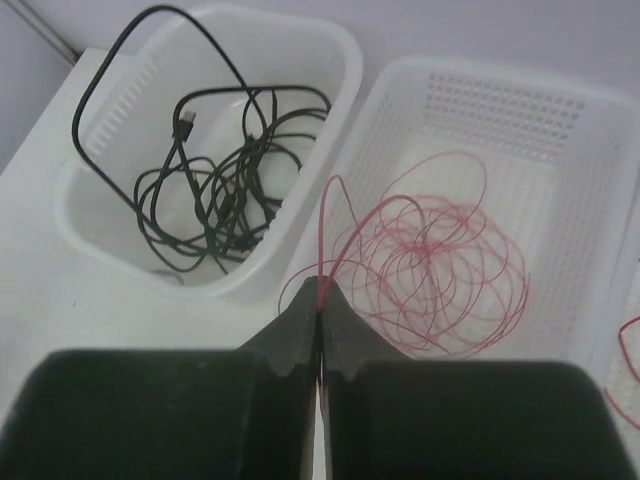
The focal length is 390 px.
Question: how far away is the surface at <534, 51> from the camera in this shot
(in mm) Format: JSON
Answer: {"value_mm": 388}

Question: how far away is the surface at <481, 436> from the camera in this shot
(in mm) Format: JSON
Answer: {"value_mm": 30}

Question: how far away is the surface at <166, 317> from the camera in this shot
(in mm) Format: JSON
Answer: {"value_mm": 515}

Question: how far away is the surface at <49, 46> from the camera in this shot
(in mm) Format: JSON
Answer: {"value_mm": 744}

